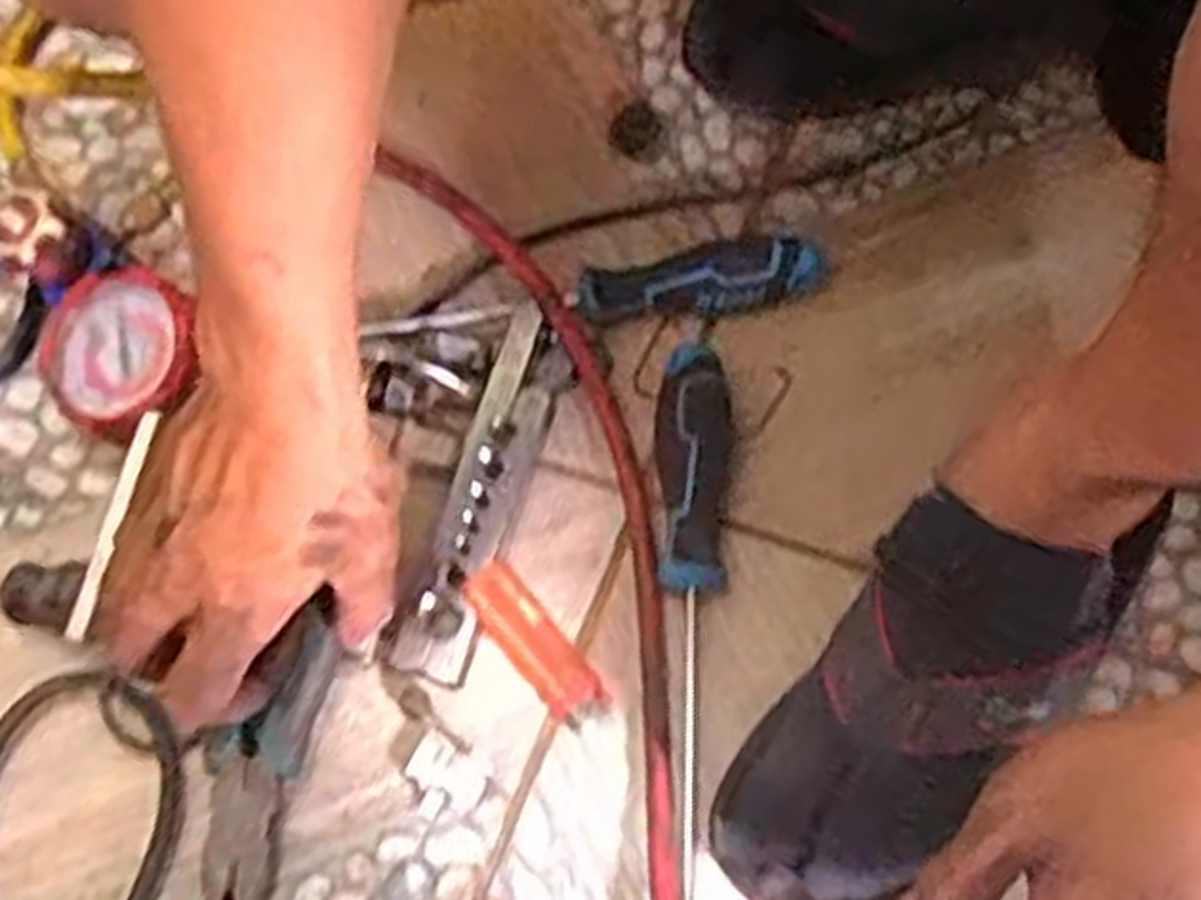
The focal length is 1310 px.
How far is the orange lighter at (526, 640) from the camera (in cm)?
55.0
